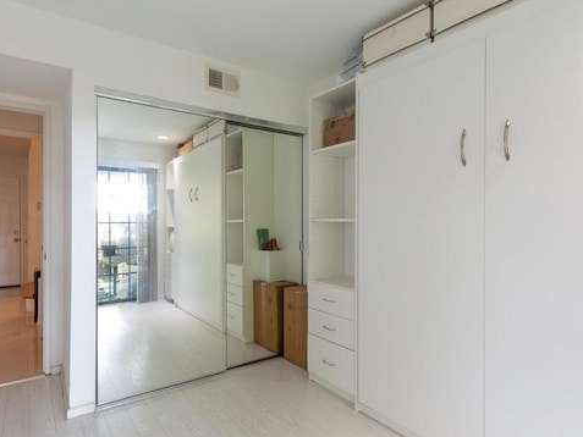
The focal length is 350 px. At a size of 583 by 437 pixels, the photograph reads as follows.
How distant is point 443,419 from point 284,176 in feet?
7.12

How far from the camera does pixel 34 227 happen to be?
18.4 feet

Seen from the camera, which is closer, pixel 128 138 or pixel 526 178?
pixel 526 178

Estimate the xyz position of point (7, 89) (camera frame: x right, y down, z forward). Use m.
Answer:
(-2.05, -0.93, 2.43)

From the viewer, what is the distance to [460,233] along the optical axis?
177 cm

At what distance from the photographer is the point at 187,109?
259 centimetres

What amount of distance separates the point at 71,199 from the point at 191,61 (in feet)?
4.29

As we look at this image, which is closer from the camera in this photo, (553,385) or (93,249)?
(553,385)

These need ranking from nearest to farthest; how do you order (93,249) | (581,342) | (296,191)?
1. (581,342)
2. (93,249)
3. (296,191)

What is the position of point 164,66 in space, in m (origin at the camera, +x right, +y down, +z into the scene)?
(-0.91, -1.08, 2.46)

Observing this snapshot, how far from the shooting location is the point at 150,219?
8.57 ft

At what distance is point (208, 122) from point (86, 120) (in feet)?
2.90

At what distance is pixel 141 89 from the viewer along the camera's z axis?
92.9 inches

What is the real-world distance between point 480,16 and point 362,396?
2191mm

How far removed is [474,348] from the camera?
5.60ft

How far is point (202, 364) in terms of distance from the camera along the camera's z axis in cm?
278

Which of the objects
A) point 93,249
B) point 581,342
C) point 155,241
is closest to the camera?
point 581,342

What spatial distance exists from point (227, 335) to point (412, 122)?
2.13 m

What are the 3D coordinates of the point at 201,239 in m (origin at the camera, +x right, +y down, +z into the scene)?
(-0.74, 0.17, 2.83)

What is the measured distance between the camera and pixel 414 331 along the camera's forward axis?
195cm

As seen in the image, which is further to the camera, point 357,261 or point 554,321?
point 357,261

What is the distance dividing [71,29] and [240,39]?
3.45 ft

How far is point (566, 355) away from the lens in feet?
4.71
